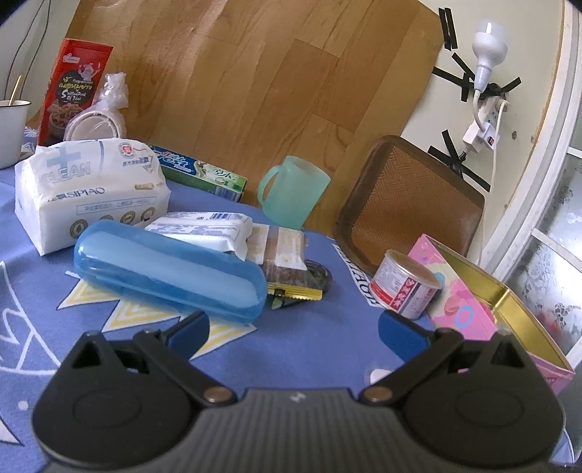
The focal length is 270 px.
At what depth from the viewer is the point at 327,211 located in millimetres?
514

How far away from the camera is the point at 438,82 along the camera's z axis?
0.422 metres

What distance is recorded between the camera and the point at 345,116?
1.458 ft

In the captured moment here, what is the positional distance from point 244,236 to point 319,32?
0.400 metres

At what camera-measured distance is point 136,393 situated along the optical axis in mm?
51

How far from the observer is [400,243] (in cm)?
53.1

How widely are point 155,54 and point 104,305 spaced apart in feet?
1.501

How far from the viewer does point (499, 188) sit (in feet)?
1.818

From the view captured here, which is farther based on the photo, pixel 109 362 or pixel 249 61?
pixel 249 61

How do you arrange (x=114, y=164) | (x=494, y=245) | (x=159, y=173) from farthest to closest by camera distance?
(x=494, y=245), (x=159, y=173), (x=114, y=164)

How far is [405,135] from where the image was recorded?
0.474 meters

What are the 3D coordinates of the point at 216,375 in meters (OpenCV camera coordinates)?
(-0.048, 0.074, 0.142)

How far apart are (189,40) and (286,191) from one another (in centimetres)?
33.5

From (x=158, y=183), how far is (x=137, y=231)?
0.279ft

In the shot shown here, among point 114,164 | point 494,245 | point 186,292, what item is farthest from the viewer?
point 494,245

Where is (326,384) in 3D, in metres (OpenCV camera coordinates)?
(0.020, 0.092, 0.169)

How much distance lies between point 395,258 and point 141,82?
517mm

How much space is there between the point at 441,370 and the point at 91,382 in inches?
4.05

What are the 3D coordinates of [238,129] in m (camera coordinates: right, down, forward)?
(-0.105, -0.212, 0.436)

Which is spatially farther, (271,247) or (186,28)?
(186,28)

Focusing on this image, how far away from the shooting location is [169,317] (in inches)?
6.38

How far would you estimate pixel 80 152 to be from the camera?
0.156 meters

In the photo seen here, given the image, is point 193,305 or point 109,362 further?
point 193,305
